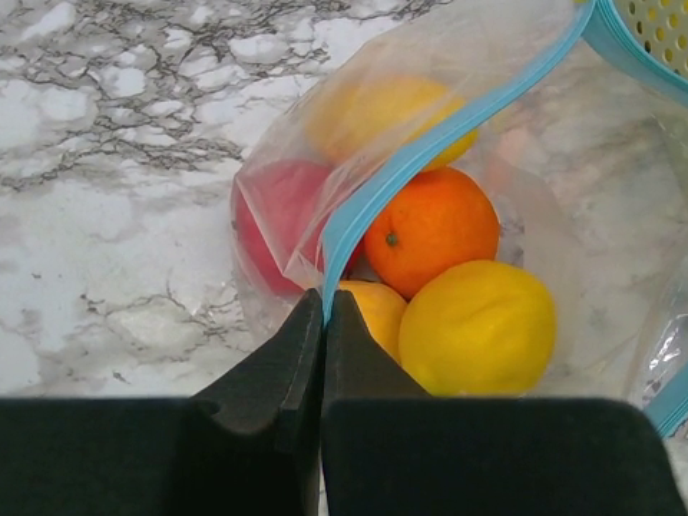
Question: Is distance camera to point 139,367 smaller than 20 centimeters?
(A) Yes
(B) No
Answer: B

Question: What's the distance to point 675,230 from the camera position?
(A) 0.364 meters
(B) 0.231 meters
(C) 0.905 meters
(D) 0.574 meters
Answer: A

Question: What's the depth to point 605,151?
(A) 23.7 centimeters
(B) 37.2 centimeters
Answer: B

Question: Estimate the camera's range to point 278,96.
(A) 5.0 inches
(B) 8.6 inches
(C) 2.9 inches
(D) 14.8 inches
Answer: D

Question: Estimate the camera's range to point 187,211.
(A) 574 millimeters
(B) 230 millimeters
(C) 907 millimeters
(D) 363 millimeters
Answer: D

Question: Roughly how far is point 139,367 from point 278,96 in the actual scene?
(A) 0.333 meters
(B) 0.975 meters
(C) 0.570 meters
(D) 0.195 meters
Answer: D

